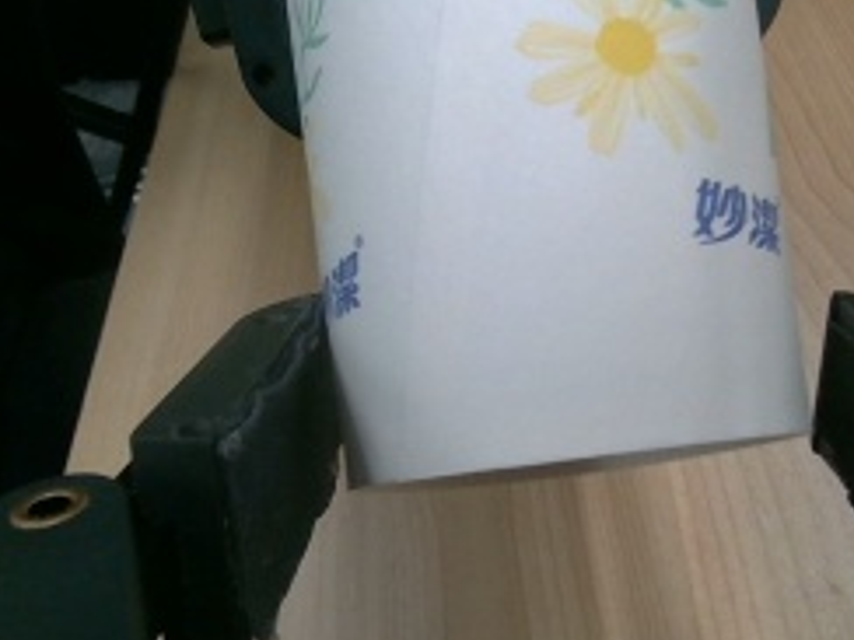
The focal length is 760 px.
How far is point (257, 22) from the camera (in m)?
0.109
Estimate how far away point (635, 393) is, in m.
0.073
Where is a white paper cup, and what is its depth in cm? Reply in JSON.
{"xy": [526, 33], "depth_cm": 7.8}
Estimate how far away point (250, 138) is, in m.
0.314
